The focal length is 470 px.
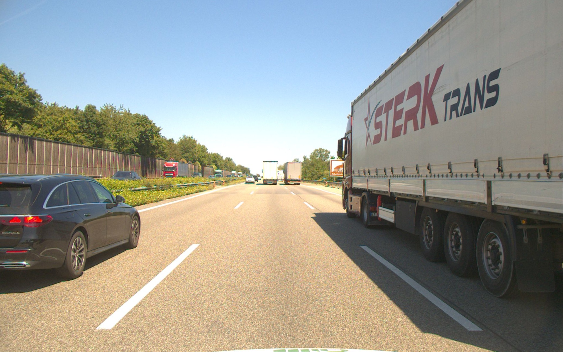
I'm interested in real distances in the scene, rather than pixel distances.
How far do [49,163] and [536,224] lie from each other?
62.7 m

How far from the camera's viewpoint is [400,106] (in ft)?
34.1

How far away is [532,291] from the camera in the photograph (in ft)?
17.6

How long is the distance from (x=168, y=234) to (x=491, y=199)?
332 inches

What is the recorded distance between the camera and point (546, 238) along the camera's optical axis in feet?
16.8

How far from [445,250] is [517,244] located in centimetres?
220

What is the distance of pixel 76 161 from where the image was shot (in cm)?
6707

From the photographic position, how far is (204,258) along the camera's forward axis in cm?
881

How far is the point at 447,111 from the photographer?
773 centimetres

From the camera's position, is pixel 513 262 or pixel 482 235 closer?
pixel 513 262

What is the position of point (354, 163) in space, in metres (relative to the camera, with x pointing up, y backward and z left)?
(0.33, -16.95, -2.44)

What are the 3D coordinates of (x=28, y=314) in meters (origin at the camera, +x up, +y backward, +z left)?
(-1.49, -5.21, 2.84)

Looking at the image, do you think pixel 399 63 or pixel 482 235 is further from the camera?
pixel 399 63

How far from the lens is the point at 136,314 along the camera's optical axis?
17.3ft

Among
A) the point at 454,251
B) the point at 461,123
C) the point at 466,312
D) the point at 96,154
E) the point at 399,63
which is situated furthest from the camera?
the point at 96,154

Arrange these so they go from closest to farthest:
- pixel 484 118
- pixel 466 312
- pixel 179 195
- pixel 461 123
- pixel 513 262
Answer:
pixel 466 312, pixel 513 262, pixel 484 118, pixel 461 123, pixel 179 195

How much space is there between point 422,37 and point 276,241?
5.41 meters

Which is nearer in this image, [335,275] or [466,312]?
[466,312]

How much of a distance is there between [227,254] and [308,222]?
7011 millimetres

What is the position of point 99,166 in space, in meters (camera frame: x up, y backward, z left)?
(0.98, -76.25, 30.07)

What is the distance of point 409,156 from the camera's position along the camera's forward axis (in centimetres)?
986

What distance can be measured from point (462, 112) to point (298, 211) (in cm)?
1369

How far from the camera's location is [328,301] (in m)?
5.87
